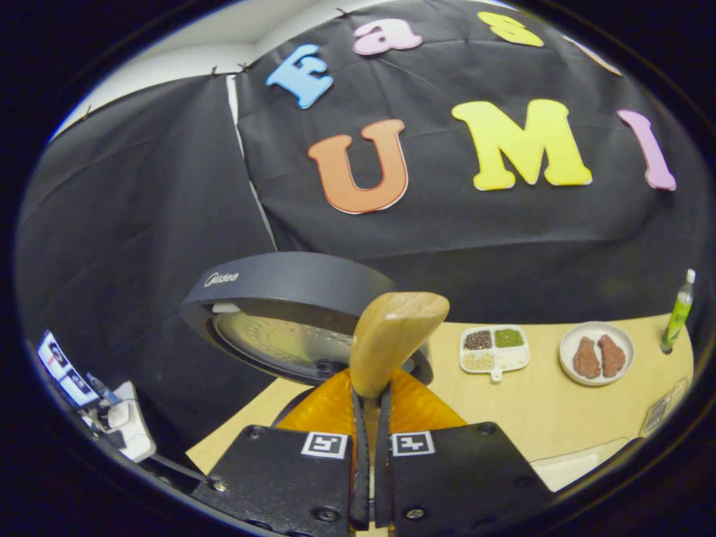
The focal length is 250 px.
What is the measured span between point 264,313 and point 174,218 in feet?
3.159

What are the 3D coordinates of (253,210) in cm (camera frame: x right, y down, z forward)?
(-33.5, -21.0, 69.1)

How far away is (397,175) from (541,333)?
0.611 metres

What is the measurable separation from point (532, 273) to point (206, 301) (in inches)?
28.39

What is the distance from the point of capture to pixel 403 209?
2.078 feet

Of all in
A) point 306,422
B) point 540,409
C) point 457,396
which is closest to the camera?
point 306,422

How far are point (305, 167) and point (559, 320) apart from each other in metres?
0.952

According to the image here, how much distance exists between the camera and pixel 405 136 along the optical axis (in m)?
0.545

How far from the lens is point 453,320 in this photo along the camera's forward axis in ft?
2.337

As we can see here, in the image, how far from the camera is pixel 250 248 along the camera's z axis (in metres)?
0.746

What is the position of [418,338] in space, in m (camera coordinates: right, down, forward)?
(0.023, 0.030, 0.085)

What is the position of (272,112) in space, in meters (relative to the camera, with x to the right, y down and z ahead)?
(-0.271, -0.550, 0.556)

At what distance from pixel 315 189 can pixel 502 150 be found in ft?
1.781

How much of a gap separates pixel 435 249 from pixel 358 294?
57.7 centimetres

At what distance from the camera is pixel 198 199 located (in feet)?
2.275

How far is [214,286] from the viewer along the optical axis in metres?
0.127

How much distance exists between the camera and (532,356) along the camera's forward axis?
40.1 cm

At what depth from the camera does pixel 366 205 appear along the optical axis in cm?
64.8

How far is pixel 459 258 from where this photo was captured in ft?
2.074

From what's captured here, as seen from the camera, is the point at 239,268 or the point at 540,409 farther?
the point at 540,409

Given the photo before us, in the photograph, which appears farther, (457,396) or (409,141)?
(409,141)

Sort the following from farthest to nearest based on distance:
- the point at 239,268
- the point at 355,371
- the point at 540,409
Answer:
the point at 540,409
the point at 239,268
the point at 355,371

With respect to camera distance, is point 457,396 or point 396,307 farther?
point 457,396
